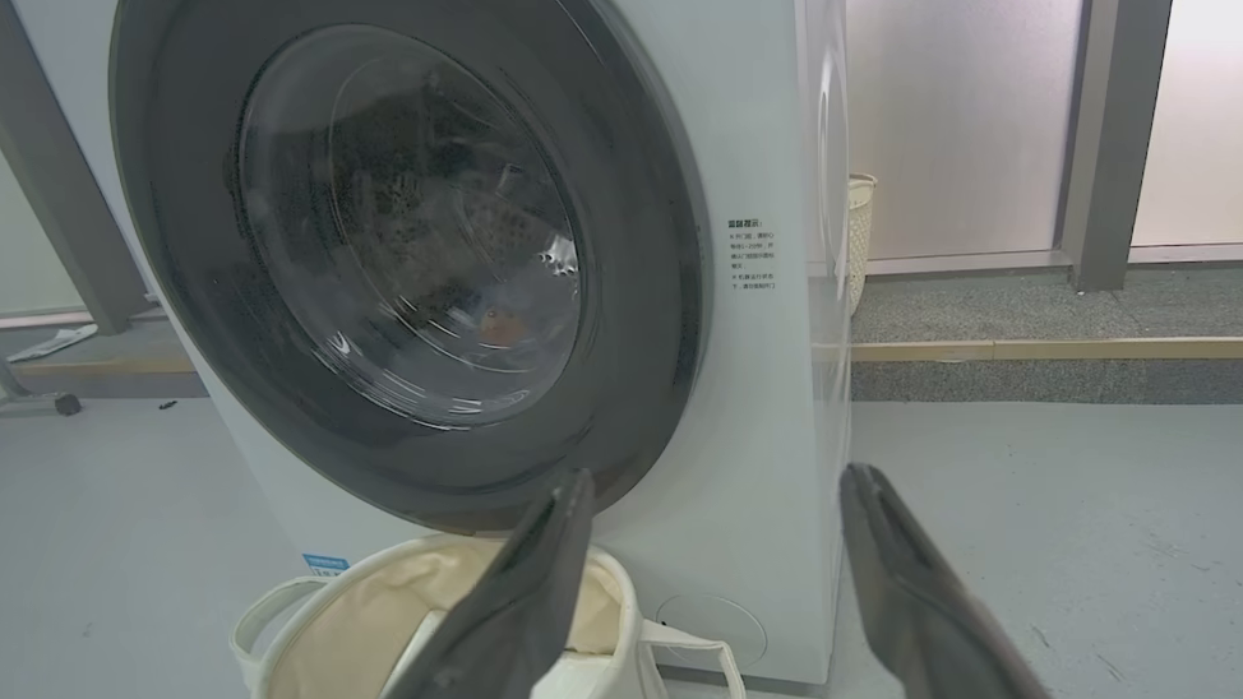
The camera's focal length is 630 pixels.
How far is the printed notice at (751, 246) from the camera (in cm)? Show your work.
Actual size ≈ 4.6 cm
Edges: (750, 218), (754, 289)
Size in the image = sqrt((754 - 750)^2 + (289 - 218)^2) = 71 px
Depth = focal length * actual size / size in the image = 630 * 4.6 / 71 = 40.8 cm
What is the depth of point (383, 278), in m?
0.584
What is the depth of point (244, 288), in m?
0.524
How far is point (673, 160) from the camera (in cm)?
36.4
